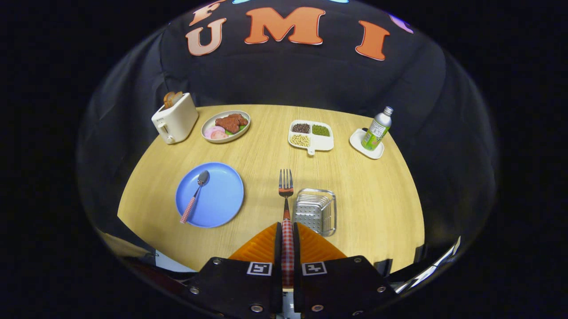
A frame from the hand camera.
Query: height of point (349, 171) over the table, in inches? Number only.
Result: 0.0
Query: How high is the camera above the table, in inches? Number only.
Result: 13.3
